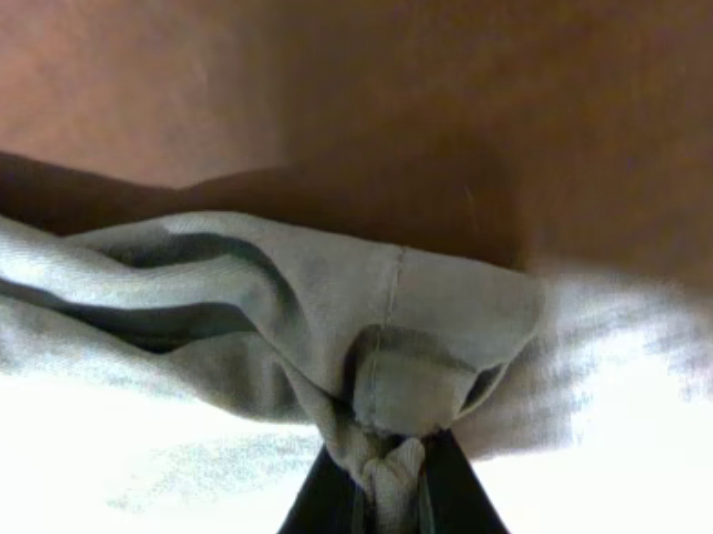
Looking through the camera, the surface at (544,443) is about 3.9 inches away.
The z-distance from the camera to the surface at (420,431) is 3.5 inches.
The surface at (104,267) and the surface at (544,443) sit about 3.1 inches from each other.
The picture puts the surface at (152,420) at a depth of 4.3 inches.
